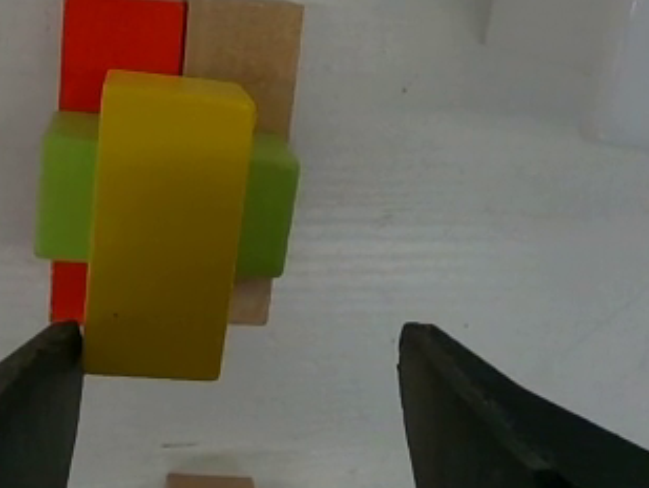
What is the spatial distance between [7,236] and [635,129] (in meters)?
0.14

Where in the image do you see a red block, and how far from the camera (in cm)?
(120, 47), 16.9 cm

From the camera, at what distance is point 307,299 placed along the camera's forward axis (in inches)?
8.82

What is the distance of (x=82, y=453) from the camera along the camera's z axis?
0.23 metres

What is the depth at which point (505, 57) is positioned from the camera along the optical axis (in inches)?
8.42

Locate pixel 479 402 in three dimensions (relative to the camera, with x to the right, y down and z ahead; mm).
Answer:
(19, 20, 104)

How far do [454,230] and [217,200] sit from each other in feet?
0.34

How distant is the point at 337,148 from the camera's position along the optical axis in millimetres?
212

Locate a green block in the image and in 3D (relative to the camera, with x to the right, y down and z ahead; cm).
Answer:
[274, 213], at (-1.0, -0.6, 16.6)

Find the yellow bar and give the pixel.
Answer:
(171, 224)

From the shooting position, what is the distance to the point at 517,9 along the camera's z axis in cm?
21.0

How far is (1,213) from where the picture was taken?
19.9cm

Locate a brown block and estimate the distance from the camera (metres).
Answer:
(246, 55), 0.176 metres

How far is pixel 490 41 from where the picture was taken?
21.1 cm

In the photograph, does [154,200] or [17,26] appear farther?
[17,26]

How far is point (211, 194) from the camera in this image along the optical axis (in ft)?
0.45

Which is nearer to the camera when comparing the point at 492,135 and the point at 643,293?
the point at 492,135

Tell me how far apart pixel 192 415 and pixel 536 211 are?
11.0 cm

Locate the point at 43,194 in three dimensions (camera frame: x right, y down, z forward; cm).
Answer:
(-5.3, -0.9, 15.1)

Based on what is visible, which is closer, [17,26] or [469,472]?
[469,472]

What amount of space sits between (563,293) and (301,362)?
0.252 ft
